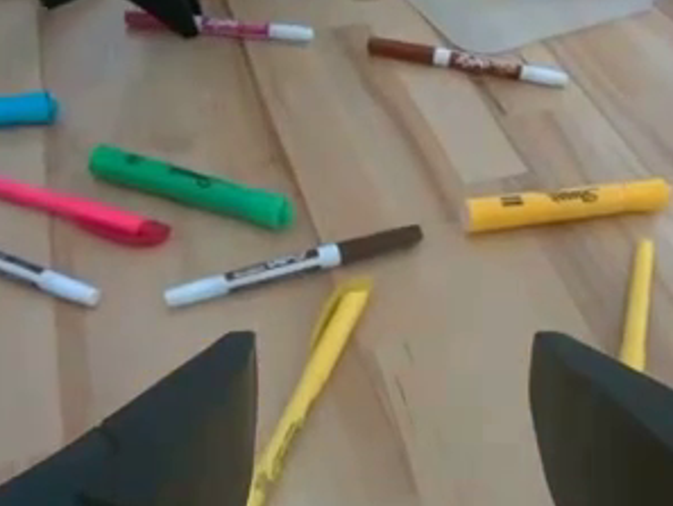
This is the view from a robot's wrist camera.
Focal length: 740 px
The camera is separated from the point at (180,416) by 3.0 in.
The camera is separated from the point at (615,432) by 3.2 in.
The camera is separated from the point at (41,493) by 2.4 in.
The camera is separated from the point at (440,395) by 13.3 in.
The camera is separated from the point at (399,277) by 15.0 in.
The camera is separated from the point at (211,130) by 17.7 in.
